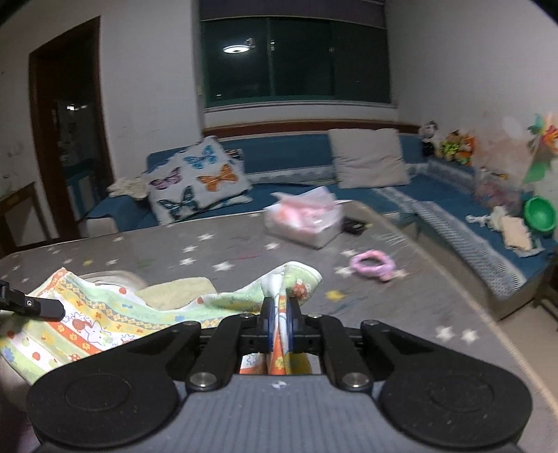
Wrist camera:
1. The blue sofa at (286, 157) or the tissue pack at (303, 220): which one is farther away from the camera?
The blue sofa
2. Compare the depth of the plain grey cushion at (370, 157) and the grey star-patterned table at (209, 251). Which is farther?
The plain grey cushion
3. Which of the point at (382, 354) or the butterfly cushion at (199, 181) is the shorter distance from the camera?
The point at (382, 354)
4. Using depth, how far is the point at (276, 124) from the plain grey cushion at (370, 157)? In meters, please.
0.84 metres
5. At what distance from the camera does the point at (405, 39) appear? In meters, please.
1.91 metres
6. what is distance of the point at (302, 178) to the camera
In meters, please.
1.94 metres
